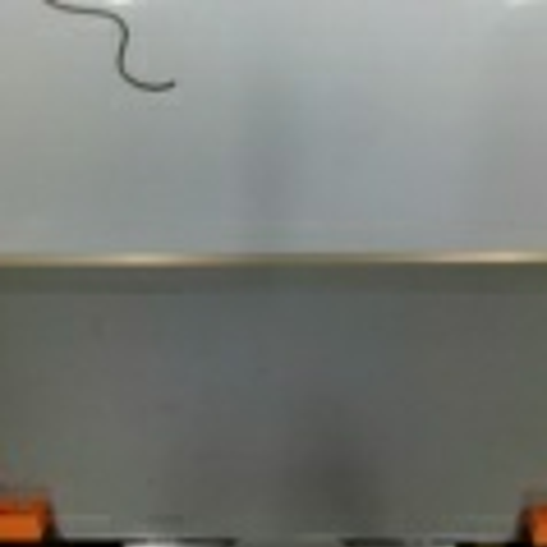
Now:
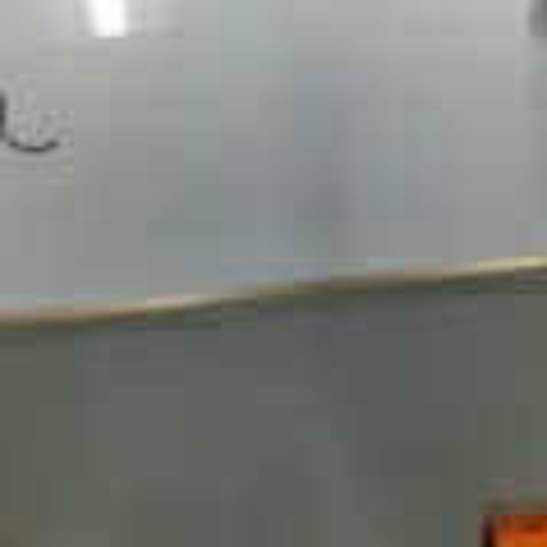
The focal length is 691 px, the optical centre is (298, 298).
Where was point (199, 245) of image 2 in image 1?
[297, 205]
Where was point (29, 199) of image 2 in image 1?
[134, 138]
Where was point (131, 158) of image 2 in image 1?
[244, 108]
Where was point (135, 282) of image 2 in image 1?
[226, 235]
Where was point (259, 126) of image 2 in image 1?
[378, 90]
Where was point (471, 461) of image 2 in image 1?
[519, 449]
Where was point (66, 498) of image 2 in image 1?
[112, 449]
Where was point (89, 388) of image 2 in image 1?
[154, 339]
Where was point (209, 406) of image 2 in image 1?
[271, 370]
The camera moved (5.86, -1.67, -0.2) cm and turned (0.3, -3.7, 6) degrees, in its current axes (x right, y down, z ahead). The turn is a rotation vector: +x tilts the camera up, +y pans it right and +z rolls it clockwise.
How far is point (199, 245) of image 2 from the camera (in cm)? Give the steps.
Match in image 1: (297, 205)
Lens distortion: small
Corrected for the turn = (297, 205) rotated by (-0.3, 3.7, -6) degrees = (332, 207)
Disparity in x = 332 - 199 = 133 px
Pixels from centre = 332 - 298 = 34 px
Depth = (focal length * move right - pixels from centre * move ahead) / disparity = (691 * 5.86 - 34 * (-0.2)) / 133 = (4049.26 - (-6.8)) / 133 = 4056.06 / 133 = 30.5 cm
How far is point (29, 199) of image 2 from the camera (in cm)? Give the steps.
Match in image 1: (134, 138)
Lens distortion: small
Corrected for the turn = (134, 138) rotated by (-0.3, 3.7, -6) degrees = (165, 159)
Disparity in x = 165 - 29 = 136 px
Pixels from centre = 165 - 298 = -133 px
Depth = (focal length * move right - pixels from centre * move ahead) / disparity = (691 * 5.86 - (-133) * (-0.2)) / 136 = (4049.26 - 26.6) / 136 = 4022.66 / 136 = 29.6 cm
